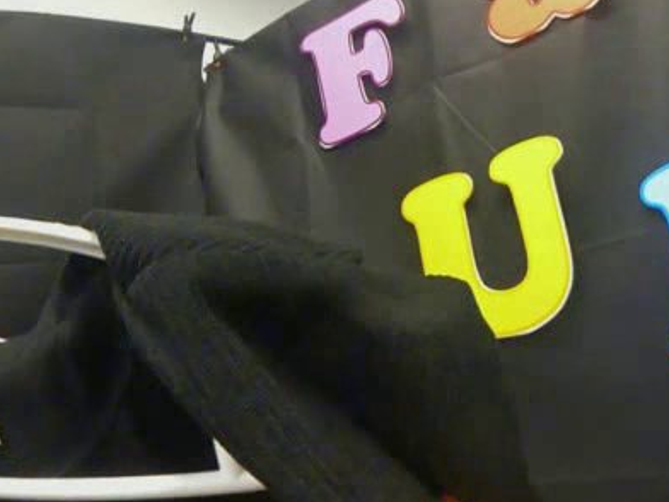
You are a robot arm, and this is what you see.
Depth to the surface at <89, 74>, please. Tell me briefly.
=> Roughly 116.5 centimetres from the viewpoint.
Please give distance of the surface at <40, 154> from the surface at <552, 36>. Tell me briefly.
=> Looks like 104.8 centimetres.
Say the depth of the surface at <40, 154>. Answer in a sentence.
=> I'd say 106.9 centimetres.
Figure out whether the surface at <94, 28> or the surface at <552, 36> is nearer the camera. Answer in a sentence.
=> The surface at <552, 36> is the nearer one.
